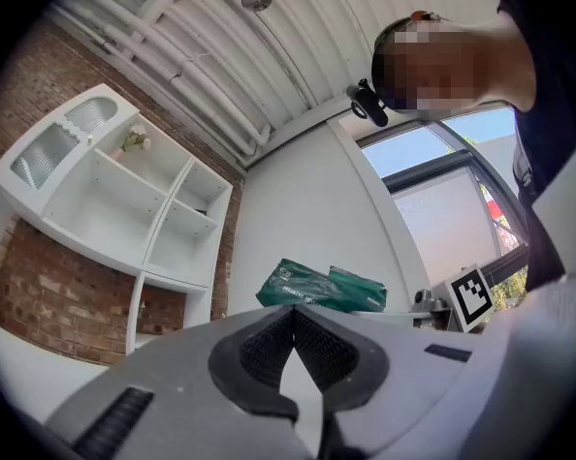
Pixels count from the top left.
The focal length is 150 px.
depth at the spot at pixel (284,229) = 101.5 centimeters.
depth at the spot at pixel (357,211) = 76.6 centimeters.
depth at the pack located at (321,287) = 18.7 centimeters.
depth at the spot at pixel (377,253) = 61.5 centimeters.
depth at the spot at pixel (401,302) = 46.9 centimeters.
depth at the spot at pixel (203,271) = 67.3 centimeters.
